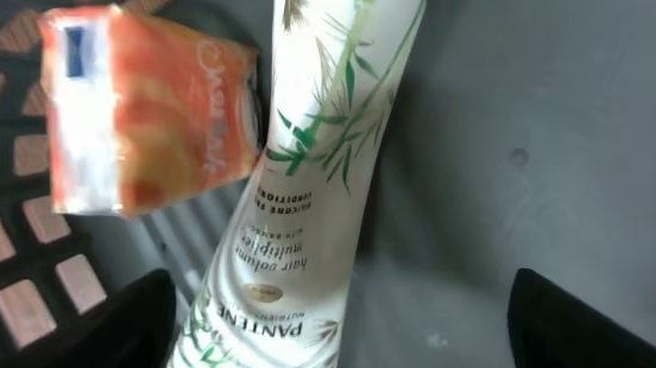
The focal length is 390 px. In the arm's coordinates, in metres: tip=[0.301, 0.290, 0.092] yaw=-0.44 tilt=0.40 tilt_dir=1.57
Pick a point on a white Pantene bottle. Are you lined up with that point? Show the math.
White Pantene bottle: at (328, 143)
Going straight down, the gripper lands at: (355, 236)
Offset right in the image ≈ -0.007 m
Offset up in the image ≈ 0.035 m
Image right, in the arm's axes = (cos(yaw), sin(yaw)) = (cos(-0.44), sin(-0.44)) = (0.905, -0.426)
Image up, in the arm's axes = (-sin(yaw), cos(yaw)) = (0.426, 0.905)
Move = offset right · image right + offset up · image up = -0.007 · (0.905, -0.426) + 0.035 · (0.426, 0.905) = (0.009, 0.035) m
Goal = tip + move = (0.301, 0.290) + (0.009, 0.035) = (0.310, 0.325) m
Distance to move = √(0.009² + 0.035²) = 0.036 m
Lined up (within 0.02 m)? 0.036 ≥ 0.02, so no
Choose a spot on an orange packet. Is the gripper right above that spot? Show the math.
Orange packet: at (145, 113)
Going straight down, the gripper lands at: (355, 236)
Offset right in the image ≈ -0.049 m
Offset up in the image ≈ 0.043 m
Image right, in the arm's axes = (cos(yaw), sin(yaw)) = (cos(-0.44), sin(-0.44)) = (0.905, -0.426)
Image up, in the arm's axes = (-sin(yaw), cos(yaw)) = (0.426, 0.905)
Move = offset right · image right + offset up · image up = -0.049 · (0.905, -0.426) + 0.043 · (0.426, 0.905) = (-0.026, 0.060) m
Goal = tip + move = (0.301, 0.290) + (-0.026, 0.060) = (0.275, 0.350) m
Distance to move = √((-0.026)² + 0.060²) = 0.065 m
Lined up (within 0.02 m)? 0.065 ≥ 0.02, so no
